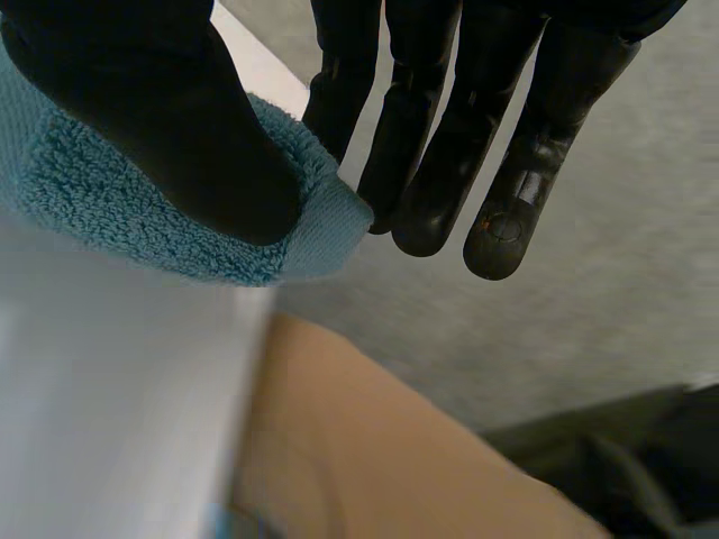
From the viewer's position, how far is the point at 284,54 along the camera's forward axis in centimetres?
57.7

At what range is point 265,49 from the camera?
54.9cm

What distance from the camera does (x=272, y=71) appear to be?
53.4cm

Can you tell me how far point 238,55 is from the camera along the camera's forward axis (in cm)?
48.9

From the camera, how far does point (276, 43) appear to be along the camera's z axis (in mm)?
569
